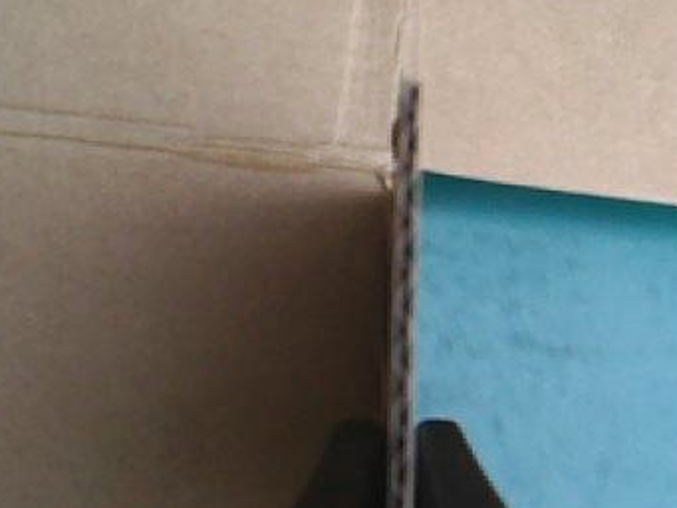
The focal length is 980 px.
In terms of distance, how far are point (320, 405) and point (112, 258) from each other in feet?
0.147

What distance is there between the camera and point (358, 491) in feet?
0.325

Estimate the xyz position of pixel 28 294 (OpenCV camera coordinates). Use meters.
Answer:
(-0.051, 0.007, 0.166)

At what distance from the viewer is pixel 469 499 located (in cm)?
9.8

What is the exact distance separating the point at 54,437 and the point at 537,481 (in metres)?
0.093

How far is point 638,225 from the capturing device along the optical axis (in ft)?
0.671

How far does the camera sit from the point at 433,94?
0.613ft

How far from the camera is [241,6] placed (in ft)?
0.588

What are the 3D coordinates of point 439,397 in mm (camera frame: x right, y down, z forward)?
(20, 28, 189)

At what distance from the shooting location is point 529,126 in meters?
0.191

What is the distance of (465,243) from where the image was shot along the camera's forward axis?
19.2cm

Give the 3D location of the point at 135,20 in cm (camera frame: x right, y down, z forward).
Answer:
(-3.5, -4.1, 17.4)

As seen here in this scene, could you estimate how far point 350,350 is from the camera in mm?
178

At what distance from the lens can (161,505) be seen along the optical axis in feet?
0.560
